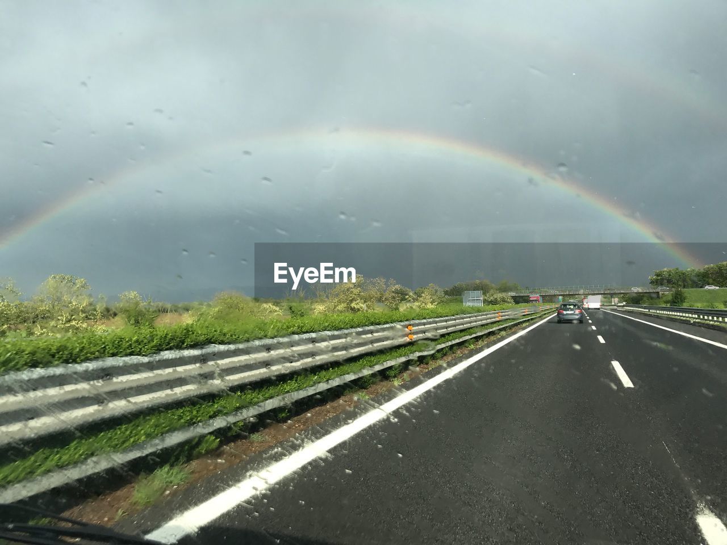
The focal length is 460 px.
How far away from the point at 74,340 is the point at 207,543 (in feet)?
6.35

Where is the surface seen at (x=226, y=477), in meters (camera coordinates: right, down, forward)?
(-1.14, 1.71, 3.83)

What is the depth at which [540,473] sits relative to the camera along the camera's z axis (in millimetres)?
4043

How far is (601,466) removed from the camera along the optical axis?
167 inches

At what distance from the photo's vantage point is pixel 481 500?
3.48 metres

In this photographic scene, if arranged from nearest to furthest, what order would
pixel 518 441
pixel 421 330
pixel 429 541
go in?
pixel 429 541 < pixel 518 441 < pixel 421 330

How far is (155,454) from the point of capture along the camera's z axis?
3918mm

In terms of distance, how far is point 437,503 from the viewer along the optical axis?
3432 mm

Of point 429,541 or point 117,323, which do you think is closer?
point 429,541

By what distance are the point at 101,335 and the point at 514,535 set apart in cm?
357

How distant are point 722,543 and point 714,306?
2078 inches

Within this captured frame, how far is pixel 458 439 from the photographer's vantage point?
5031 millimetres

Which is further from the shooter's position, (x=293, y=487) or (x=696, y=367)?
(x=696, y=367)

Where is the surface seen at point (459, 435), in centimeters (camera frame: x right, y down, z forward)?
(108, 184, 518)

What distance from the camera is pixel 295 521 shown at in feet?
10.2

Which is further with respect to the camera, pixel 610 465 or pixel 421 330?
pixel 421 330

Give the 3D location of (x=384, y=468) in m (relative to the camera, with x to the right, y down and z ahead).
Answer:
(0.19, 1.76, 4.12)

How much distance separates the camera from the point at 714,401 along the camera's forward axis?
22.4ft

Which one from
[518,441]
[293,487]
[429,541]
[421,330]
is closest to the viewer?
[429,541]

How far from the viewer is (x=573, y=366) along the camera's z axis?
10781mm

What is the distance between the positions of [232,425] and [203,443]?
0.42m

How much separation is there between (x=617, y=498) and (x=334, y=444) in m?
2.56

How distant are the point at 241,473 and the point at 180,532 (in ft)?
3.34
